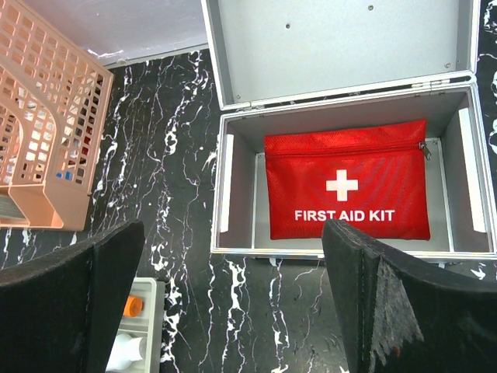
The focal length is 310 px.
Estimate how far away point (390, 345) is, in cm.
8.2
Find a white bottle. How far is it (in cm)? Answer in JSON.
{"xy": [128, 349], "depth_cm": 41.2}
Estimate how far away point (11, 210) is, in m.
0.527
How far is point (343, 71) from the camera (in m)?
0.335
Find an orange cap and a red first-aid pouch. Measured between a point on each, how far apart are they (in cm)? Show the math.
Orange cap: pixel (133, 306), depth ≈ 43.8 cm
Red first-aid pouch: pixel (359, 176), depth ≈ 35.2 cm
Offset in the image plane ≈ 34.6 cm
Depth offset = 43.8 - 35.2 = 8.6 cm
Distance = sqrt(offset in the image plane^2 + depth offset^2) = sqrt(34.6^2 + 8.6^2) = 35.7 cm
